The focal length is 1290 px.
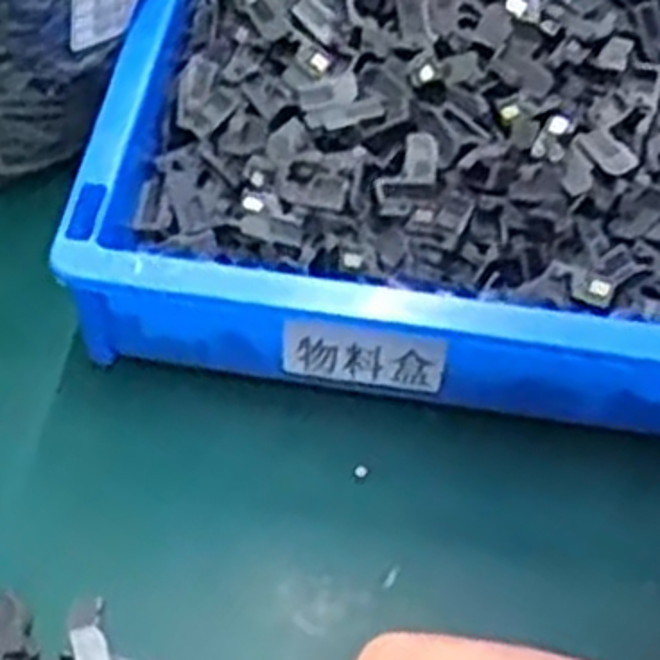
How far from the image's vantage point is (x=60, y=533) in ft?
1.299

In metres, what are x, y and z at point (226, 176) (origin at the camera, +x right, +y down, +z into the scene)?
(-0.035, -0.052, 0.434)

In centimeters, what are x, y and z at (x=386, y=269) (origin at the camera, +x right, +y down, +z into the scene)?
(1.8, -1.9, 42.3)

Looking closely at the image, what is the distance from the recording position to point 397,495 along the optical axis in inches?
16.52

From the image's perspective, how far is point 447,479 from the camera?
421mm

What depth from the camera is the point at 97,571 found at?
39.0 cm

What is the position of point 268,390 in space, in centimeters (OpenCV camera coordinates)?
(-2.1, 2.0, 43.1)

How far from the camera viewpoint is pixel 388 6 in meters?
0.479

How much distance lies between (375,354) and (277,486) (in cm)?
5.5

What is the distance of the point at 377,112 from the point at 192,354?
0.106m

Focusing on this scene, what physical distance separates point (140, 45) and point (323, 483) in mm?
156

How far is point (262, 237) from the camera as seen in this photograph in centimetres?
42.3

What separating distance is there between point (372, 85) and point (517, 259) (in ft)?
0.275

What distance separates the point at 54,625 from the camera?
14.84 inches

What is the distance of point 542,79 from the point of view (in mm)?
467

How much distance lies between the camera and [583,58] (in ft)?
1.544
